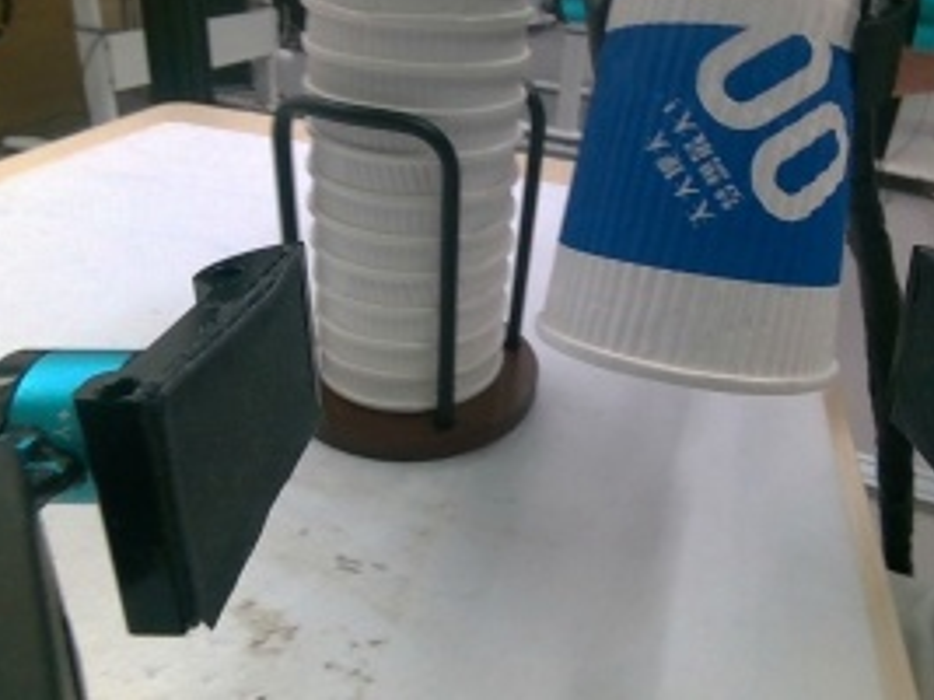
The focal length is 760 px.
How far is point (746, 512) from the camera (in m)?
0.28
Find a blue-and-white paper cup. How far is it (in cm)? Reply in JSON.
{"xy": [690, 299], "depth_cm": 15.9}
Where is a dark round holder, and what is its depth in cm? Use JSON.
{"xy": [390, 435], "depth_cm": 28.2}
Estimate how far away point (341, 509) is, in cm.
25.9
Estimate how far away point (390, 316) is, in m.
0.27
